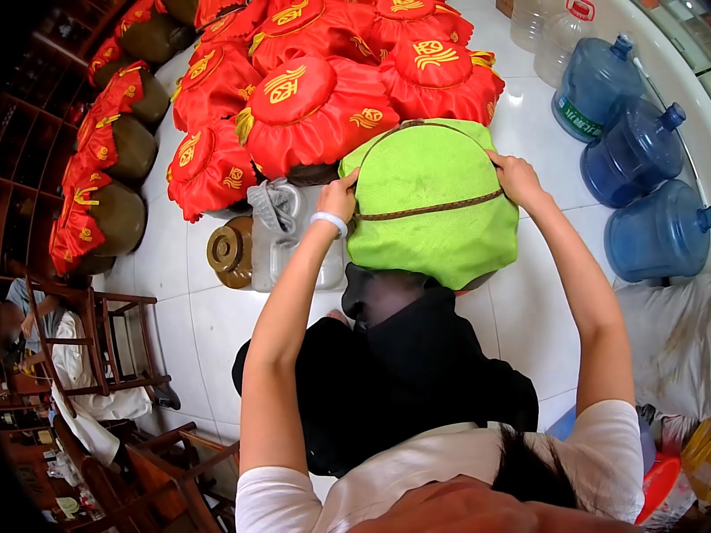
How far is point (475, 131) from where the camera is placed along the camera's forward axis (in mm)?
428

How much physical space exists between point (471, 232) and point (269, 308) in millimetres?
309

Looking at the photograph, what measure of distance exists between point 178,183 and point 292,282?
2.075ft

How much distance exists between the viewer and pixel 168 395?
0.966m

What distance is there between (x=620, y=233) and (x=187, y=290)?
164.1 cm

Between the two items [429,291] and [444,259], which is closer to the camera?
[429,291]

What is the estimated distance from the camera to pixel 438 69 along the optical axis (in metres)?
0.455

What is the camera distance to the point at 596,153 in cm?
53.5

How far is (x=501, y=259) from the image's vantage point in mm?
409

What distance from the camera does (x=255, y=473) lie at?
0.188 metres

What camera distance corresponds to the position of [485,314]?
73.1cm

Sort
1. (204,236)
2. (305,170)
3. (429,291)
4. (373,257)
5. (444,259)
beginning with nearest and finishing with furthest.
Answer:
(429,291)
(444,259)
(373,257)
(305,170)
(204,236)

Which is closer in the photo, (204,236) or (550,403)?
(550,403)

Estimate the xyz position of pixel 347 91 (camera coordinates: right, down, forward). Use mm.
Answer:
(-22, -355, 472)

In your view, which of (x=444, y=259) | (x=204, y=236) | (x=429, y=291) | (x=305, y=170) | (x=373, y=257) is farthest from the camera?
(x=204, y=236)

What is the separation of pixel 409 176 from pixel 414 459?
402mm

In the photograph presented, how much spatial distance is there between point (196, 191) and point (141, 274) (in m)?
0.892

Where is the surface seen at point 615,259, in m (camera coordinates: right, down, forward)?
(0.808, -0.022, 0.560)

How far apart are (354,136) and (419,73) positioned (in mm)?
209

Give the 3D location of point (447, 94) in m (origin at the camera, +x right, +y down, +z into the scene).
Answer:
(0.191, -0.373, 0.478)

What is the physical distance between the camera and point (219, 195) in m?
0.680

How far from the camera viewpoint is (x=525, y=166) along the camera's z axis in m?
0.335
